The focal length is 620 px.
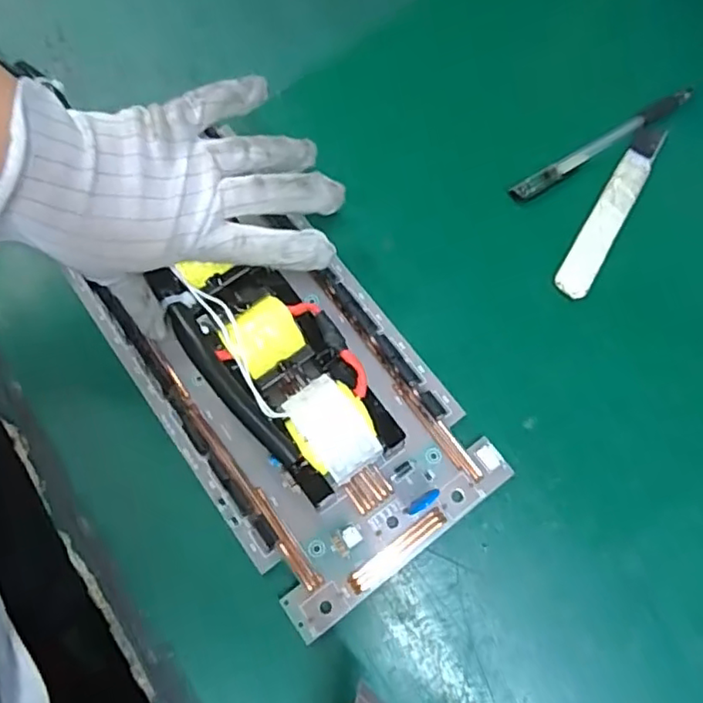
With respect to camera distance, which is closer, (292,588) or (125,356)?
(292,588)

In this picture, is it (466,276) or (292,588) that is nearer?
(292,588)

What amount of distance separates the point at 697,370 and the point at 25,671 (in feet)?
1.518

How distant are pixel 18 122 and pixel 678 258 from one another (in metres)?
0.366

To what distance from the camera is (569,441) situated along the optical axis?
0.353 meters

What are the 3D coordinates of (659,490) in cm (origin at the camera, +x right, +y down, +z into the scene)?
(16.8, 7.6, 34.1)

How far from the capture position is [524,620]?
0.324 metres

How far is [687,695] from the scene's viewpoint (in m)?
0.311

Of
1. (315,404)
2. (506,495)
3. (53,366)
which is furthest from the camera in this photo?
(53,366)

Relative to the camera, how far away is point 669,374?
1.171ft

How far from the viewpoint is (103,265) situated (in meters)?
0.306

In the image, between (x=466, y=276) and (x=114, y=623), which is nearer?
(x=114, y=623)

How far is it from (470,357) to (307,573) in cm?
15.0

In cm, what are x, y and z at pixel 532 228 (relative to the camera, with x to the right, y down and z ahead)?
(11.6, -7.9, 39.3)

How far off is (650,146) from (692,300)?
0.376 ft

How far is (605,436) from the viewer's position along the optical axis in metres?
0.353

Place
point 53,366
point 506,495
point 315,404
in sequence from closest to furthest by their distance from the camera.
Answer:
point 315,404 → point 506,495 → point 53,366

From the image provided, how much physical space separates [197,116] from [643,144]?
292 mm

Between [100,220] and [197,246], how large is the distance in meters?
0.047

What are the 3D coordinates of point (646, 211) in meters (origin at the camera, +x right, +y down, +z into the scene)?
(0.189, -0.090, 0.392)

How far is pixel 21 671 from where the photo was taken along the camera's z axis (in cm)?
41.7

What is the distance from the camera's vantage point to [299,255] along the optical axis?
322mm

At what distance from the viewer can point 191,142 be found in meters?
0.314
